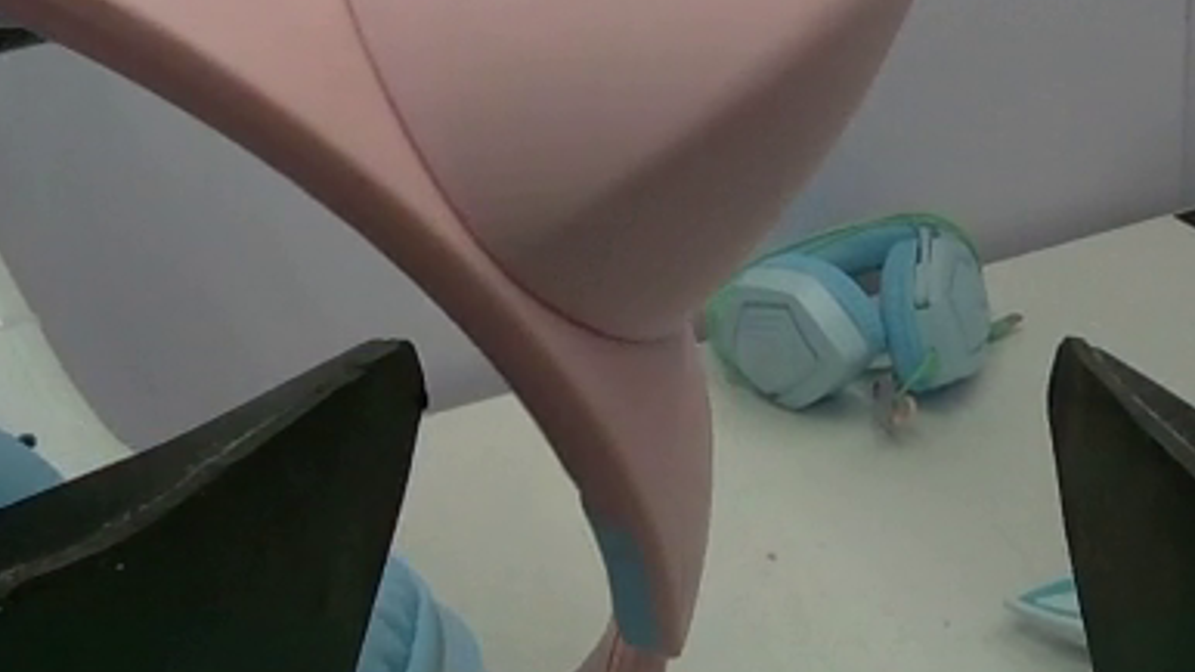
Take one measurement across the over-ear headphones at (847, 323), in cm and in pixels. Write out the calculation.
Real span ~ 17.0 cm
Edge pixels: (731, 370), (979, 271)
Span in pixels = sqrt((979 - 731)**2 + (370 - 271)**2) = 267 px
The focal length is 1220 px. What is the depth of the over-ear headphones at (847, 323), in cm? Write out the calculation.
Depth = focal length * real span / span in pixels = 1220 * 17.0 / 267 = 77.7 cm
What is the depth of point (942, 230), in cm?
79.2
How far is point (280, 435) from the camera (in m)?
0.110
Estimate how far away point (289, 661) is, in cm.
11.3
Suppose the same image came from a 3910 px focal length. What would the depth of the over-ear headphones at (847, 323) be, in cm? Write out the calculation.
Depth = focal length * real span / span in pixels = 3910 * 17.0 / 267 = 249.0 cm
